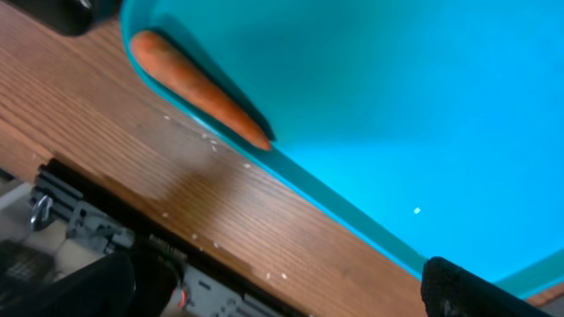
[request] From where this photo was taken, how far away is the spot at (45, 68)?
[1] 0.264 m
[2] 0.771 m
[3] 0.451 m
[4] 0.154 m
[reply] [1] 0.264 m
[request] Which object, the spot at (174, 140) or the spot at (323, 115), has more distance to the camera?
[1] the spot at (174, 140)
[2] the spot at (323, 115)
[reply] [1] the spot at (174, 140)
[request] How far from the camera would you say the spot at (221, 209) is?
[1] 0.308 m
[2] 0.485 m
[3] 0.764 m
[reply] [1] 0.308 m
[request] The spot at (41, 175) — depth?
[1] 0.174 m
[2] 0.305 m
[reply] [2] 0.305 m
